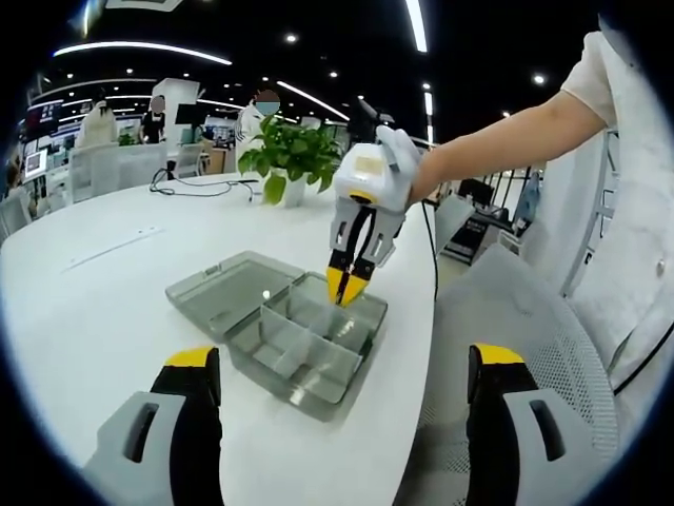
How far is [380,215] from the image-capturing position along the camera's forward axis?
0.237 meters

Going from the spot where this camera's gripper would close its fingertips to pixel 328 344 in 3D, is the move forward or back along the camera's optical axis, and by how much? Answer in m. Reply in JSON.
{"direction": "forward", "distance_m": 0.066}

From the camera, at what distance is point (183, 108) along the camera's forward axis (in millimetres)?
2213

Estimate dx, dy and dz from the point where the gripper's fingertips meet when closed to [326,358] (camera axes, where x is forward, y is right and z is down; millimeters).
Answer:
(75, -18, 42)

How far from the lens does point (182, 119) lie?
7.555 feet

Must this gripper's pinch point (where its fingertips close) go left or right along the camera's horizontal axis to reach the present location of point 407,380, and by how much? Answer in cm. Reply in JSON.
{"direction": "right", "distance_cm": 7.0}

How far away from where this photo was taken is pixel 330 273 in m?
0.257

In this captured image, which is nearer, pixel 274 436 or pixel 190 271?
pixel 274 436

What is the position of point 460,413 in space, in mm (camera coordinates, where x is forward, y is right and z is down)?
(161, 124, 170)

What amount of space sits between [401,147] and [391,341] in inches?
9.02

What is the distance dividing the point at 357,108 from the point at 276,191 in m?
1.660

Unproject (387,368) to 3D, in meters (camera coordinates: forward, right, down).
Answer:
(0.225, 0.051, 0.133)

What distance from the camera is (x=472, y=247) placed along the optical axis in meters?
2.677

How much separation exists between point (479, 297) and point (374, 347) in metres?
0.174

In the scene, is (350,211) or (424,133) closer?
(350,211)

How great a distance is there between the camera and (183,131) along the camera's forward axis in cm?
244.1

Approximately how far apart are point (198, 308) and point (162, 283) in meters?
0.116

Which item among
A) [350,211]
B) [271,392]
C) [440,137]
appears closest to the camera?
[271,392]

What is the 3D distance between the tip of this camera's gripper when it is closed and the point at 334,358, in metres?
0.081

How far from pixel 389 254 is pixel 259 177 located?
1075 millimetres

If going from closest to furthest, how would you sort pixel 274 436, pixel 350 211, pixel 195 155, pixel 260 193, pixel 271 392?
pixel 274 436, pixel 271 392, pixel 350 211, pixel 260 193, pixel 195 155

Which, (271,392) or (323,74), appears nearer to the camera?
(271,392)

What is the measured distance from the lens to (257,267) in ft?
1.028

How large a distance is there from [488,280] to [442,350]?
126 millimetres

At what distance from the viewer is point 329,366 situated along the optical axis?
0.195m

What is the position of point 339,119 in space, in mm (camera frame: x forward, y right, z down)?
(4931, -61, -3349)

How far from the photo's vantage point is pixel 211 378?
73 mm
